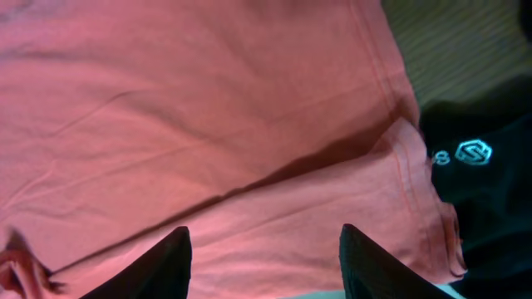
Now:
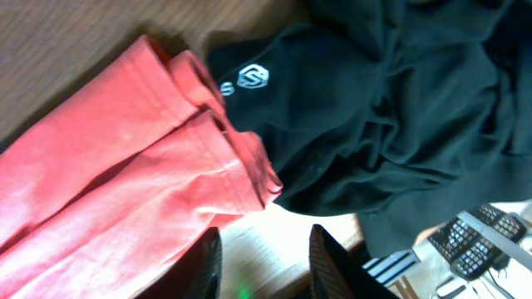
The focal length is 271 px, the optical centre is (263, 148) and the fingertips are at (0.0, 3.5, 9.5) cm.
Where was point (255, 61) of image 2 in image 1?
[481, 137]
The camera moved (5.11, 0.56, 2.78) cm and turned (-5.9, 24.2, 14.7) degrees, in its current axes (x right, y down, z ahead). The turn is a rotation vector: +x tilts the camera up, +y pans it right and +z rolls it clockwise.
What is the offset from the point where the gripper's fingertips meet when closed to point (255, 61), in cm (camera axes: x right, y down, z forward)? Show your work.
In image 1: (481, 137)
Lens distortion: small
With the camera's turn undone = (481, 137) rotated by (5.9, -24.2, -14.7) degrees = (326, 81)
Shift in x = 326 - 255 = 71 px
Pixels from centre = 326 - 263 = 63 px
Depth = (focal length * move right - pixels from centre * move ahead) / shift = (271 * 5.11 - 63 * 2.78) / 71 = (1384.81 - 175.14) / 71 = 1209.67 / 71 = 17.0 cm
Right of the camera = (x - centre x) * depth / focal length = (255 - 263) * 17.0 / 271 = -0.5 cm
Down from the camera = (y - centre y) * depth / focal length = (61 - 148) * 17.0 / 271 = -5.5 cm
Offset = (right, down, depth) - fingertips = (-0.5, -5.5, 17.0) - (0.0, 3.5, 9.5) = (-0.5, -9.0, 7.5) cm
Would closing now pinch that exact spot? no
